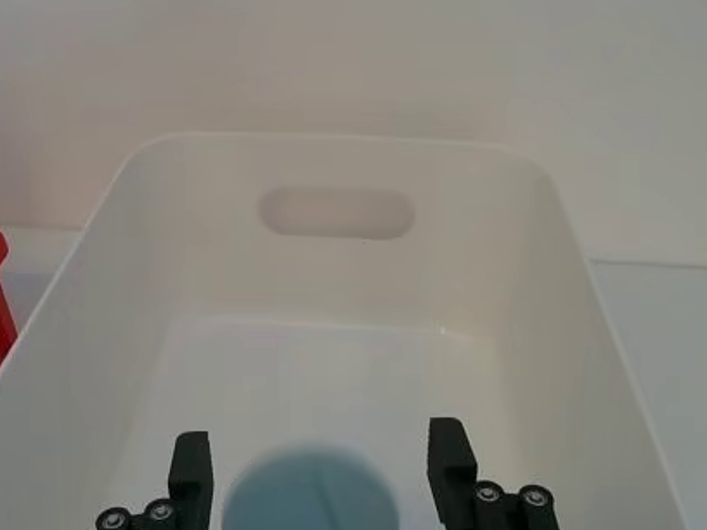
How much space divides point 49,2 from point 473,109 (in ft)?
0.780

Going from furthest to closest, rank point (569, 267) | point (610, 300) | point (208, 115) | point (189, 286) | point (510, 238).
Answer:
point (610, 300) > point (208, 115) > point (189, 286) > point (510, 238) > point (569, 267)

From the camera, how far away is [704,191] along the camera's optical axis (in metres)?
0.410

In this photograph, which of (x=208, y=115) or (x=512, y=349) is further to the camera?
(x=208, y=115)

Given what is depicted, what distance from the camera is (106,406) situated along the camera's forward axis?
0.944ft

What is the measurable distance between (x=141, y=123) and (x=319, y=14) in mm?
129

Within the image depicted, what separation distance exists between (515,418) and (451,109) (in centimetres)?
16.9

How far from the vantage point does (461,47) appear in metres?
0.355

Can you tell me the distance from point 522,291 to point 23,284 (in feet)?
0.971

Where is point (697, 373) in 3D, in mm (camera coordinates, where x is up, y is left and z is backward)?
(-57, -183, -378)

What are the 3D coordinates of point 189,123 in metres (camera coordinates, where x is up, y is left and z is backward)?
(0.084, 0.097, -0.397)

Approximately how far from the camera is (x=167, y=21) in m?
0.353

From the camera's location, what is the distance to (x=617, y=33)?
1.136ft

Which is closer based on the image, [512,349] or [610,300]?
[512,349]

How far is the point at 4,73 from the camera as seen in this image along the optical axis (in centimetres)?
37.9

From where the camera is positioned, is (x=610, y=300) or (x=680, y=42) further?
(x=610, y=300)

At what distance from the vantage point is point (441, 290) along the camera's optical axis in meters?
0.369

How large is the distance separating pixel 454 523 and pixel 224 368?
21.8 cm

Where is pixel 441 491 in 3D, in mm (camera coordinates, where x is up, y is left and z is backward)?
(-52, -20, -162)

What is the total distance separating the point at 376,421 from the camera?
1.092 ft

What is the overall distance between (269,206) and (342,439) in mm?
119

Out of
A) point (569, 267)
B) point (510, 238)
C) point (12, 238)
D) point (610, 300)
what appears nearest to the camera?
point (569, 267)

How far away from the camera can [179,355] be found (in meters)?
0.355
